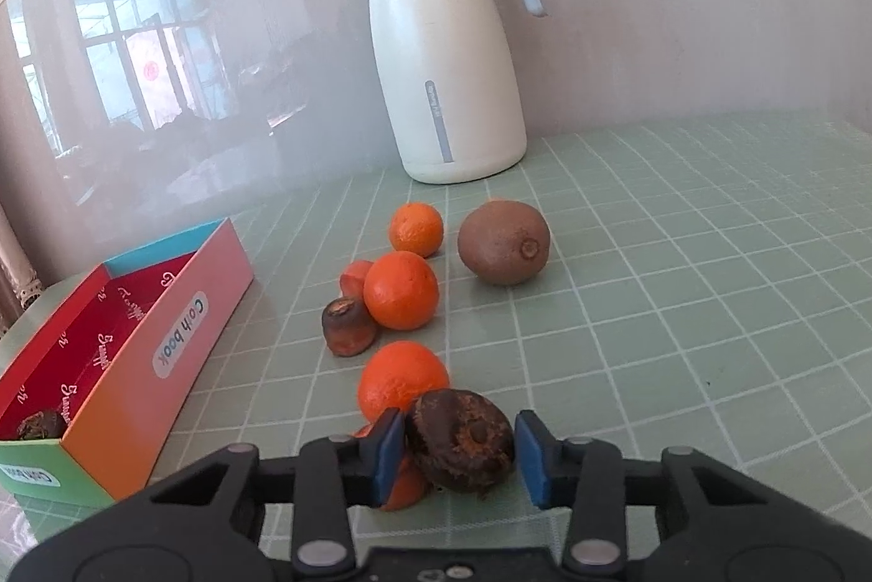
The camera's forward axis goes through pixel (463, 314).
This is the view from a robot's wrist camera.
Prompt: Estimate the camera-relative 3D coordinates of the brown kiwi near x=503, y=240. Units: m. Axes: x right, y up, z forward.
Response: 0.022, 0.036, 0.239

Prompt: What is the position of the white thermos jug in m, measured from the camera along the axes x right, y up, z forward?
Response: -0.017, 0.219, 0.345

